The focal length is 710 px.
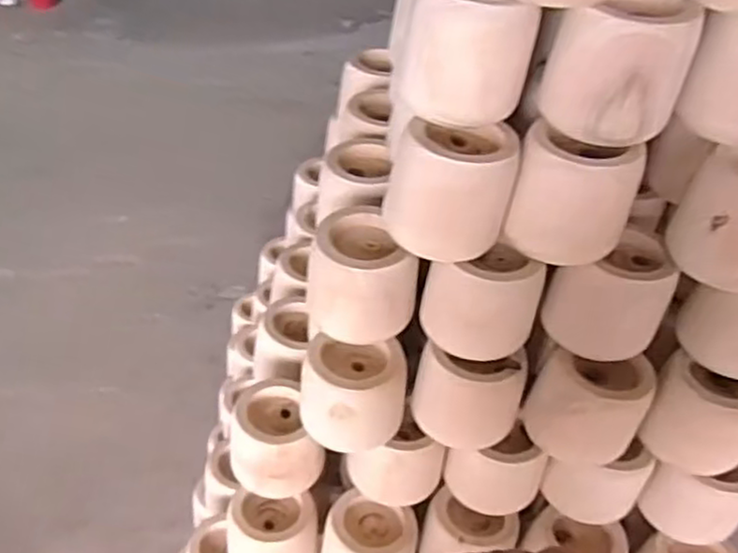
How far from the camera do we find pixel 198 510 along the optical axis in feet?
4.40

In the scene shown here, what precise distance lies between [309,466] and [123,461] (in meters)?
0.83

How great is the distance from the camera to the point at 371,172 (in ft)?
3.20

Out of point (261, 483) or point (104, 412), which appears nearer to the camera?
point (261, 483)

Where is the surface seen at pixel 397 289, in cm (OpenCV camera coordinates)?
(3.1, 2.0, 85.5)

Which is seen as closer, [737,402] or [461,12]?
[461,12]

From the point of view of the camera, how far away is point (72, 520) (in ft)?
4.90

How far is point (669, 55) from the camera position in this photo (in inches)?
29.51

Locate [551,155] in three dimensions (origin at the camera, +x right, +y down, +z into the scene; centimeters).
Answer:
(18.4, -12.0, 77.9)

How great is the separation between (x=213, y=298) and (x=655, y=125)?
1.48 m

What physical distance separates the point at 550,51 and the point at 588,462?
0.51 metres

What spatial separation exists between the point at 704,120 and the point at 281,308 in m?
0.60

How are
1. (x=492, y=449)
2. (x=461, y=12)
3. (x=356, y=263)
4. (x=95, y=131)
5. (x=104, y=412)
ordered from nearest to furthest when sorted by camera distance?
1. (x=461, y=12)
2. (x=356, y=263)
3. (x=492, y=449)
4. (x=104, y=412)
5. (x=95, y=131)

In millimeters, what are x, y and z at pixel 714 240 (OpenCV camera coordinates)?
(360, -32, 803)

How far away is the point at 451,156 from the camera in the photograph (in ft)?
2.55

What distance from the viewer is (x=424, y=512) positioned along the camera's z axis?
1.02 m

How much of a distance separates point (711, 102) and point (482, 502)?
0.58 m

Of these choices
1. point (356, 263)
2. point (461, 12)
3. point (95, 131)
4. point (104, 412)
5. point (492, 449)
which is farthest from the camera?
point (95, 131)

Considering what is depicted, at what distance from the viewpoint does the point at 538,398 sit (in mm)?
939

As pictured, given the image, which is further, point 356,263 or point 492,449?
point 492,449

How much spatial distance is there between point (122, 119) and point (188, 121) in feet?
0.80

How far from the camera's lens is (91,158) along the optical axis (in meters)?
2.41

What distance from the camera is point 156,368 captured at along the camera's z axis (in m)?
1.82
